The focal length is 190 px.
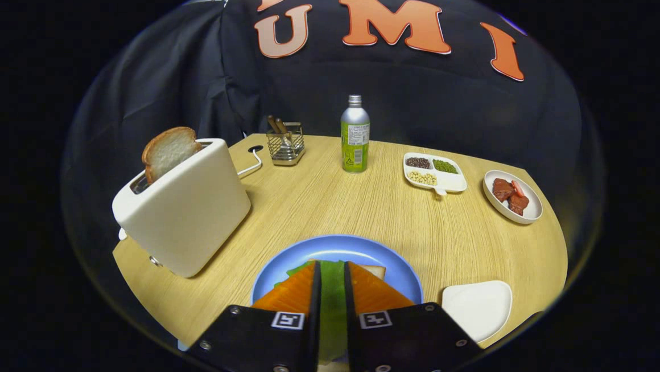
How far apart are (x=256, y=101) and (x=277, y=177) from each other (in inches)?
24.96

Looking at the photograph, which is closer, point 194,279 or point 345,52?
point 194,279

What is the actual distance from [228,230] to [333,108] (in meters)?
0.611

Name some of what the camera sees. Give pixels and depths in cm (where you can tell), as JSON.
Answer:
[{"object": "white tray", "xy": [478, 307]}, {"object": "toaster", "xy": [182, 215], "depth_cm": 17.6}, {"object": "blue plate", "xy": [336, 248], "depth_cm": 24.5}, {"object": "bread", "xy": [374, 270]}, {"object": "slice", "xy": [168, 151]}, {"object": "leafy greens", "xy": [332, 294]}]

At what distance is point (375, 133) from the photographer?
65.9 cm

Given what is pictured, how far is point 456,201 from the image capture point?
0.329m

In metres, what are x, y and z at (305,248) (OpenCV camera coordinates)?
(-0.032, 0.094, 0.233)

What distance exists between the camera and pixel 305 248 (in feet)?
0.763

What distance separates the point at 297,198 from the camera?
36.0 cm

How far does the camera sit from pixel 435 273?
0.676 feet

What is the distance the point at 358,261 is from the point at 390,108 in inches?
22.59

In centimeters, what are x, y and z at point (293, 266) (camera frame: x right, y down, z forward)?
(-4.7, 11.8, 21.7)

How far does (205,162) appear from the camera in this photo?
201mm

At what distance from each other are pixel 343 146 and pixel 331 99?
36.0 centimetres

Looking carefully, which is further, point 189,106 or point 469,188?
point 189,106

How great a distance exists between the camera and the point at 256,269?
22.1 centimetres

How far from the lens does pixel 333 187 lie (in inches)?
15.27

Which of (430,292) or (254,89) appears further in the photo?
(254,89)
